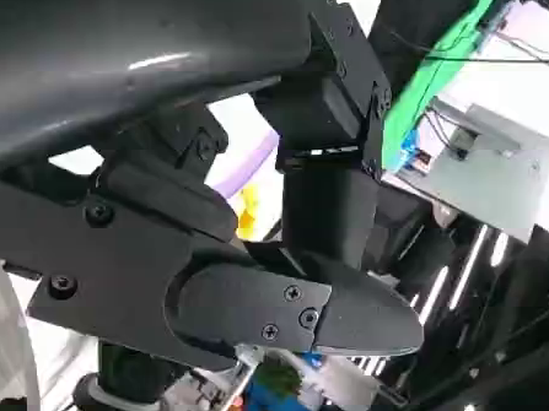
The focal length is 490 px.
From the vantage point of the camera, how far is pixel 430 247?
2.190m

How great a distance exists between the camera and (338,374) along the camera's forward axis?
545.8 cm

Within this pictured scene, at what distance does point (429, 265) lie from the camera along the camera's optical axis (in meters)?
2.218

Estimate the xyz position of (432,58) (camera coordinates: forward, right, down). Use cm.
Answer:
(88.3, 29.9, -28.0)

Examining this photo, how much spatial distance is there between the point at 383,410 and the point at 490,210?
4.718 m

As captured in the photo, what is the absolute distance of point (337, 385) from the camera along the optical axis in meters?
5.491

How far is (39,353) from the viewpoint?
0.369 metres

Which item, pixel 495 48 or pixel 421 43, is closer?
pixel 421 43

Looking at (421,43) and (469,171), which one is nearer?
(421,43)

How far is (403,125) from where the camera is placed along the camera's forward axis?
1.030m

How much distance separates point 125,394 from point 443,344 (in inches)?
208.77

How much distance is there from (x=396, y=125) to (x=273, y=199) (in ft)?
1.221

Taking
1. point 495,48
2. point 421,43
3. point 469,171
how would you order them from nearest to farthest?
point 421,43 → point 469,171 → point 495,48

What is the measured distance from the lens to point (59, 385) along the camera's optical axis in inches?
17.57

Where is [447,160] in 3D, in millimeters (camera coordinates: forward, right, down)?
(1474, 543, -143)

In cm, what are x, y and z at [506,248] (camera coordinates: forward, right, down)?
(461.1, 229.5, 43.0)

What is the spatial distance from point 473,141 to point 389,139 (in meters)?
0.619

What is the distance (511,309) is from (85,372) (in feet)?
14.575

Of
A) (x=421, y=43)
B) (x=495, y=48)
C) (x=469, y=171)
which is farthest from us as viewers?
(x=495, y=48)

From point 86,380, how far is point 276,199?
1.464ft

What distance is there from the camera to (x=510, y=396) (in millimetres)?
3604

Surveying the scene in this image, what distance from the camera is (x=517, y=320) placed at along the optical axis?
4174 mm

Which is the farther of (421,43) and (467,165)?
(467,165)
